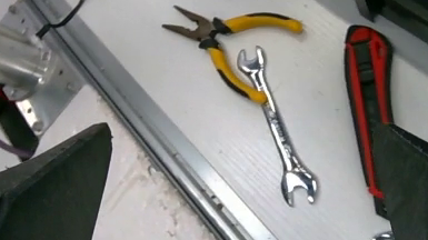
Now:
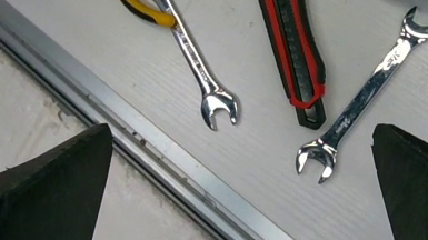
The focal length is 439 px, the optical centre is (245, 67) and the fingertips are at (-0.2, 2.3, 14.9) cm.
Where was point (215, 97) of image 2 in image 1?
[295, 174]
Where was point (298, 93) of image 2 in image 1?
[377, 183]
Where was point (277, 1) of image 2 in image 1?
[364, 93]
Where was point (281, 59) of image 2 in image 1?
[364, 147]
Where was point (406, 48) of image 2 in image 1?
out of view
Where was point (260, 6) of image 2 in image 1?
[348, 95]
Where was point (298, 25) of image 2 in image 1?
[383, 117]
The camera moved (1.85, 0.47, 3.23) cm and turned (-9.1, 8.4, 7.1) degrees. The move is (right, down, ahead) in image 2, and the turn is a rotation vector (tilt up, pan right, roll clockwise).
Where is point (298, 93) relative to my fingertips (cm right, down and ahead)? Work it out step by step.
In image 1: (377, 183)
Lens distortion: small, but the parallax is too slight for a reliable depth
Depth by eye ≈ 31.4 cm
Right of the camera = (x - centre x) × depth / focal length = (298 - 245) × 31.4 / 439 = 3.8 cm
Down from the camera = (y - centre y) × depth / focal length = (93 - 67) × 31.4 / 439 = 1.9 cm
From the fingertips = (right, down, depth) - fingertips = (3.8, 1.9, 31.4) - (-0.2, 2.3, 14.9) = (4.0, -0.4, 16.5) cm
If I closed now, would that point be between the fingertips? no
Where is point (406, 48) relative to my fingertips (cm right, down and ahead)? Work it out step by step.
In image 1: out of view, so can't triangulate
Depth by eye ≈ 30.8 cm
Right of the camera = (x - centre x) × depth / focal length = (406 - 245) × 30.8 / 439 = 11.3 cm
Down from the camera = (y - centre y) × depth / focal length = (48 - 67) × 30.8 / 439 = -1.3 cm
From the fingertips = (right, down, depth) - fingertips = (11.3, -1.3, 30.8) - (-0.2, 2.3, 14.9) = (11.5, -3.6, 15.9) cm
If I closed now, would that point be between the fingertips? no
